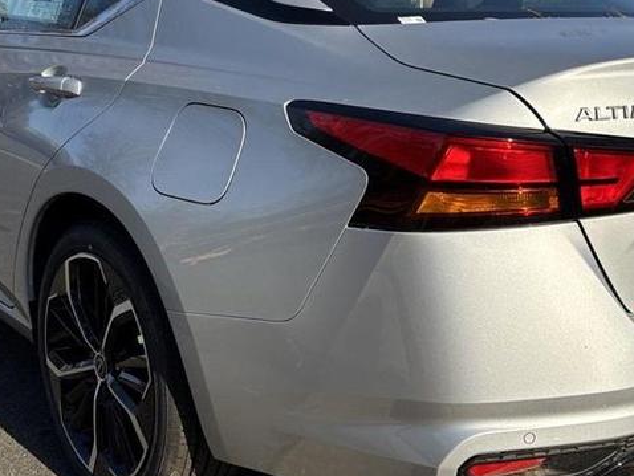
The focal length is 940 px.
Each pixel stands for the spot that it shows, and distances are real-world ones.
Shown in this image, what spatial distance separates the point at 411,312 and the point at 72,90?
49.1 inches

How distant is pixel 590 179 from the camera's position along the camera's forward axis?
1743 mm

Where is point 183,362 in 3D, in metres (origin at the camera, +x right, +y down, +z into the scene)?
(-0.30, 0.28, 2.17)

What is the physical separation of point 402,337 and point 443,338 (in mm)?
77

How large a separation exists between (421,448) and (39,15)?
6.11 feet

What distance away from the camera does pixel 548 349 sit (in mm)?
1743

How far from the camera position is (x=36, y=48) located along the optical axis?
274 cm

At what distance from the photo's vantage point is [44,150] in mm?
2563

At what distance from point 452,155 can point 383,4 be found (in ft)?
2.15

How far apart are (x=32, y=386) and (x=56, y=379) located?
0.60 meters

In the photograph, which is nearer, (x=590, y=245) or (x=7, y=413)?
(x=590, y=245)

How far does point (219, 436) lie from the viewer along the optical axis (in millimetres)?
2158

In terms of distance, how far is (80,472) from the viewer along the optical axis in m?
2.66

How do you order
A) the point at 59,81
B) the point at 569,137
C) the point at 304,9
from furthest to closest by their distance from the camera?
the point at 59,81, the point at 304,9, the point at 569,137

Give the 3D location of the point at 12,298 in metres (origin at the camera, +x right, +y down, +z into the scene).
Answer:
(-0.94, 0.19, 2.94)

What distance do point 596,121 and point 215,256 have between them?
32.4 inches

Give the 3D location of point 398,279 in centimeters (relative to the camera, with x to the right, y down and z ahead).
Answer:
(15, 7, 173)

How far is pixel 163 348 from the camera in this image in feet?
7.32

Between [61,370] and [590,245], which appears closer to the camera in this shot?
[590,245]

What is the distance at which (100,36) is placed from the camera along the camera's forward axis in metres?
2.53

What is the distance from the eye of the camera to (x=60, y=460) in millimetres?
2829

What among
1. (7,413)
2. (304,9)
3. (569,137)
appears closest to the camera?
(569,137)

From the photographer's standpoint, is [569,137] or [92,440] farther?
[92,440]
